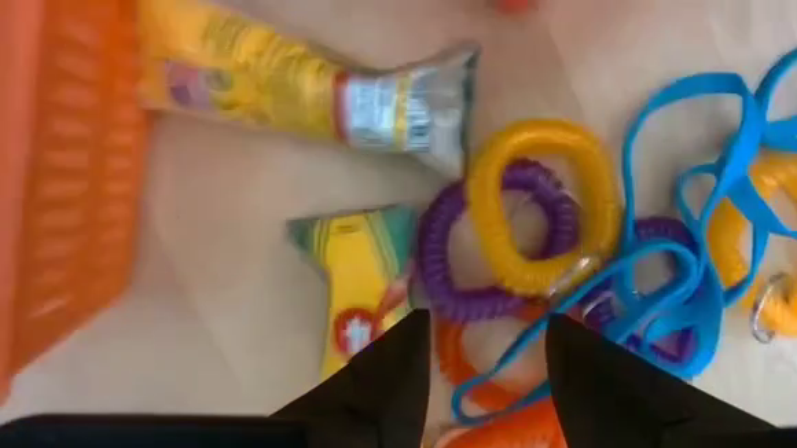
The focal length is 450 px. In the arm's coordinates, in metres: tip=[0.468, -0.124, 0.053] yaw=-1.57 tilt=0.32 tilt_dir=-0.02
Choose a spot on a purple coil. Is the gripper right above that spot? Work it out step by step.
Purple coil: pixel (467, 254)
Going straight down, the gripper lands at: (470, 301)
Error right in the image ~ -0.002 m
Error up in the image ~ 0.017 m
Image right, in the arm's axes = (cos(yaw), sin(yaw)) = (cos(-1.57), sin(-1.57)) = (0.001, -1.000)
Image up, in the arm's axes = (-sin(yaw), cos(yaw)) = (1.000, 0.001)
Move = error right * image right + error up * image up = -0.002 * (0.001, -1.000) + 0.017 * (1.000, 0.001) = (0.017, 0.002) m
Goal = tip + move = (0.468, -0.124) + (0.017, 0.002) = (0.485, -0.122) m
Distance to move = sqrt(0.017**2 + 0.002**2) = 0.017 m
Lined up (within 0.02 m)? 0.017 < 0.02, so yes
